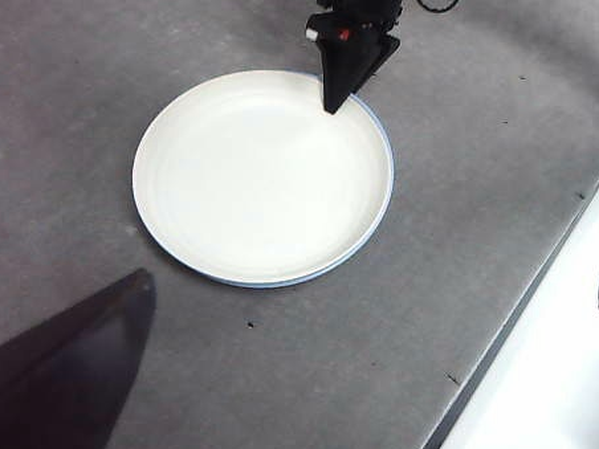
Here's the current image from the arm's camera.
Operator: how much do we shift the wrist sideways to center the fingers on the white plate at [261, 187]
Give it in centimeters. Use a full sentence.
Robot: The left-right offset of the white plate with respect to the end effector is 10.7 cm to the left.
Operator: By how much should the gripper move forward to bring its tips level with the white plate, in centimeters? Use a full sentence.
Robot: Counting only the direction the gripper points, the white plate is ahead of the jaw tips by 38.6 cm.
